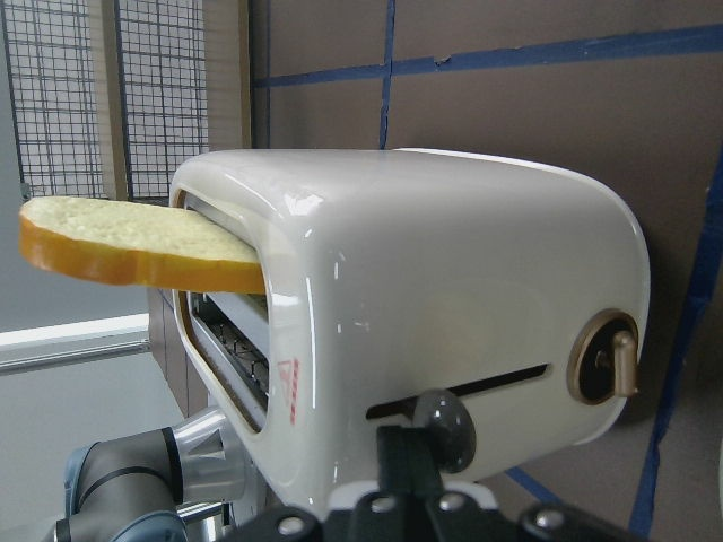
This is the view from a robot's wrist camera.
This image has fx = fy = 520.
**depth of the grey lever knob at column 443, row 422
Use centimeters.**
The distance between the lens and the grey lever knob at column 443, row 422 is 15.2 cm.

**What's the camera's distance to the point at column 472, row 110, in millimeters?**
The point at column 472, row 110 appears at a camera distance of 316 mm.

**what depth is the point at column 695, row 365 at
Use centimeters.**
The depth of the point at column 695, row 365 is 21.8 cm.

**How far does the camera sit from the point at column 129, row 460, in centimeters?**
In this image, the depth of the point at column 129, row 460 is roughly 70.4 cm.

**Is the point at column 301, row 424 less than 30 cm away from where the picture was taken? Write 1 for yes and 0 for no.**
1

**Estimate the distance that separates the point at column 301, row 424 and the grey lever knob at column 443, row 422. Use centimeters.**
The Euclidean distance from the point at column 301, row 424 to the grey lever knob at column 443, row 422 measures 4.5 cm.

